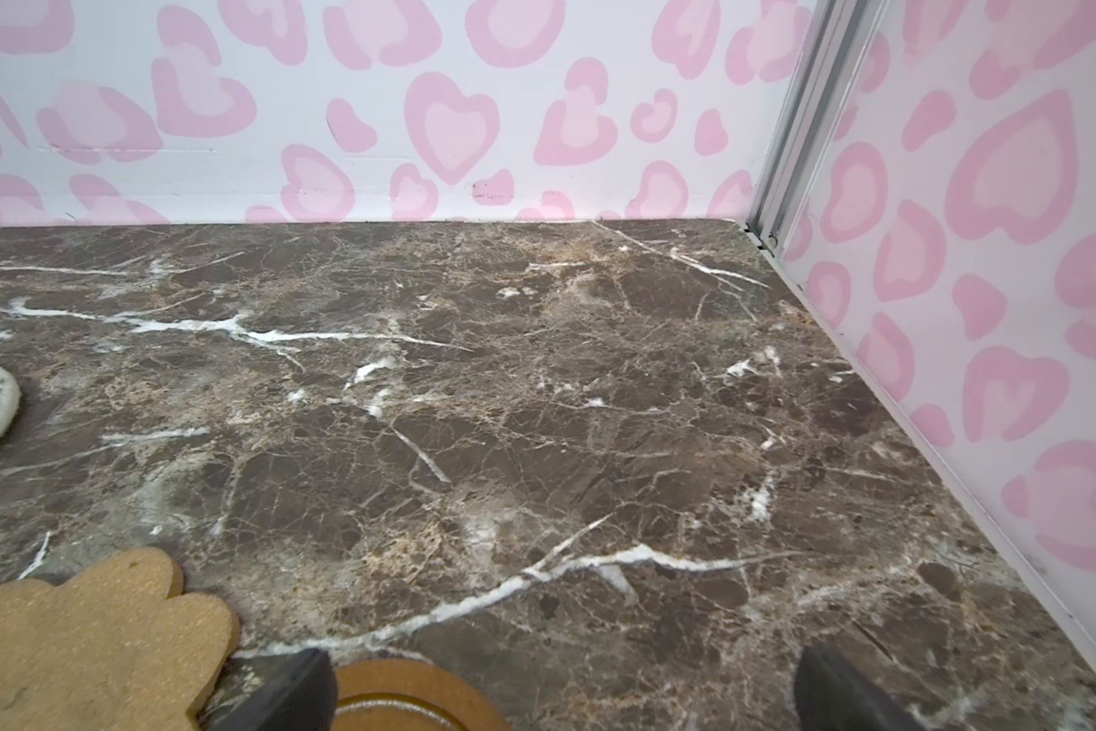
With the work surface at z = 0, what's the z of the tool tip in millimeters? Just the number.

84

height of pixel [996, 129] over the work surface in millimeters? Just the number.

111

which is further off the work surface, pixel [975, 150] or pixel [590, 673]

pixel [975, 150]

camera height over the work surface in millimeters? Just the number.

186

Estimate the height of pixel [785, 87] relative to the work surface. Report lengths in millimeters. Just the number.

90

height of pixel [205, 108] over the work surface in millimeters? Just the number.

62

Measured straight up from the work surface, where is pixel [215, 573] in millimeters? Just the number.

0

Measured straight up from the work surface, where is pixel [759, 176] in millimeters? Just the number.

22

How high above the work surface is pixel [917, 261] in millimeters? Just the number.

31

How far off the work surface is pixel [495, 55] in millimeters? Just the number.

101

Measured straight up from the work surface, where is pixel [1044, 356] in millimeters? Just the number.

35

